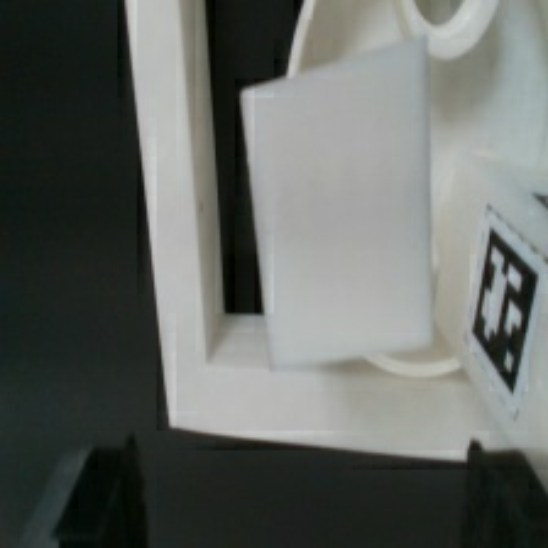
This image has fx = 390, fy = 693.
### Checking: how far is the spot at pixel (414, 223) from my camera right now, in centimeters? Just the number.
7.6

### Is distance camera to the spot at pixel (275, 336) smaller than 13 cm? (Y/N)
Y

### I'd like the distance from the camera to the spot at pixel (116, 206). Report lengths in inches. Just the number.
7.5

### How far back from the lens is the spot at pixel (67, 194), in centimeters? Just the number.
19.2

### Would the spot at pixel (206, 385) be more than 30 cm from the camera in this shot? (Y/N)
N

